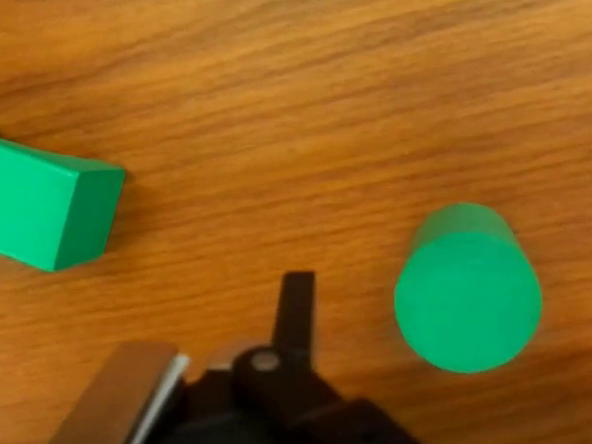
Input: What's the z-distance of the spot at (579, 179) from the camera, in m? Round it.
Output: It's about 0.20 m away.
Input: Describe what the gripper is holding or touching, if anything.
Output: The gripper doesn't appear to be holding or touching either of the green objects.
Input: Give the depth of the spot at (247, 353) relative to the camera. [m] Round it.
Output: Close to 0.12 m.
Input: Tell me if the cylindrical block at (469, 298) is beyond 0.3 m from the camera. Yes or no?
Output: no
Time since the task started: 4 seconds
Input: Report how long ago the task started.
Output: 4 seconds
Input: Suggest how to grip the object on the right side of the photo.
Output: Grasp it gently around its curved sides.
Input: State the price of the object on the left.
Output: I can't tell its price from a photo.
